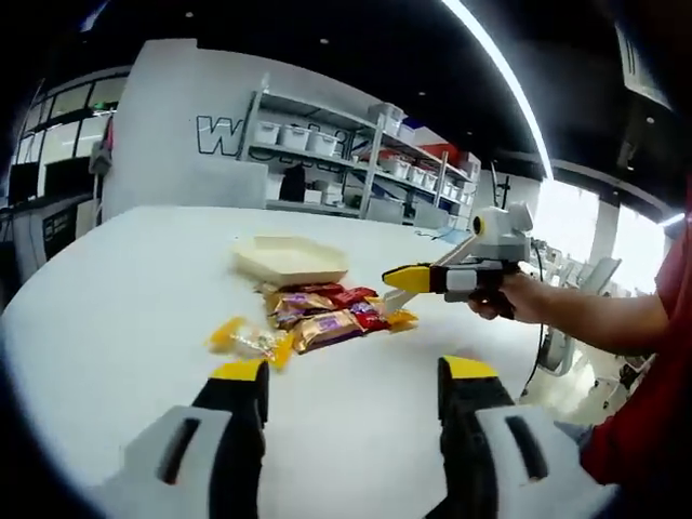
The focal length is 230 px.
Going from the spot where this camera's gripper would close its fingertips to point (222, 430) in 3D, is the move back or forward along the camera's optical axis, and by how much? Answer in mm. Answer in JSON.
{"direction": "back", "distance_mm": 75}

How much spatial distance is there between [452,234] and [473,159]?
13.269 ft

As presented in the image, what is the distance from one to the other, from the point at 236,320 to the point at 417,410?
193mm

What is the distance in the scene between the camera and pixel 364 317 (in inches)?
10.85

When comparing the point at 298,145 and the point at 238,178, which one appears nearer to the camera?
the point at 238,178

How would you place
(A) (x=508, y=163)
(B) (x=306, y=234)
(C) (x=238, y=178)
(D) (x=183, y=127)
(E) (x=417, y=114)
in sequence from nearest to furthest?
(B) (x=306, y=234)
(C) (x=238, y=178)
(D) (x=183, y=127)
(E) (x=417, y=114)
(A) (x=508, y=163)

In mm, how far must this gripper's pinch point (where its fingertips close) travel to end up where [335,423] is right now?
69

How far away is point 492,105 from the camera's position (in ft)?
7.487

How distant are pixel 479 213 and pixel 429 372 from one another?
0.193 meters

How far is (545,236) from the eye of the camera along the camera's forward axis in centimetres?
355.5

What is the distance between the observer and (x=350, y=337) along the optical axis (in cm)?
24.5

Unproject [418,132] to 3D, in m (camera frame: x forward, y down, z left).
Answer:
(3.513, -2.296, -1.239)

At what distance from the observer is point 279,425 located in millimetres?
122

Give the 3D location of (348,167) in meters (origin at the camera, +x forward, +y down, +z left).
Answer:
(2.694, -1.165, 0.018)

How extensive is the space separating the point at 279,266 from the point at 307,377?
0.251m

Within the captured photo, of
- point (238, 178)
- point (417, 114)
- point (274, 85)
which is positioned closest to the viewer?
point (238, 178)

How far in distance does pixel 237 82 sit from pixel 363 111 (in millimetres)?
1838

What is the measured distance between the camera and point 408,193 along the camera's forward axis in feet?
11.289

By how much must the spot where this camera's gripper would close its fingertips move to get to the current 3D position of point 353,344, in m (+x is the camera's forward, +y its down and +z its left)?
(0.110, 0.040, -0.006)

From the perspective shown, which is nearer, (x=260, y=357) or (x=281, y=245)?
(x=260, y=357)

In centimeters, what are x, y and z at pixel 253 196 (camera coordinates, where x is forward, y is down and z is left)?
(108.7, -33.4, 50.6)

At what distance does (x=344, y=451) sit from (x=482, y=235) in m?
0.259

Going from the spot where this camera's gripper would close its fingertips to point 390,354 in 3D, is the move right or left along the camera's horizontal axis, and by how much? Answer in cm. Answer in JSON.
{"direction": "right", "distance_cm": 4.6}

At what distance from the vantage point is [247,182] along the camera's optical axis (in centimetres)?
105.6

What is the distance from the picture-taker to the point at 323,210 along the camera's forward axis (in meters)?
2.512

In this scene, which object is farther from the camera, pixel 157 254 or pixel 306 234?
pixel 306 234

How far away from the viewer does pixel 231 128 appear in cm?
203.6
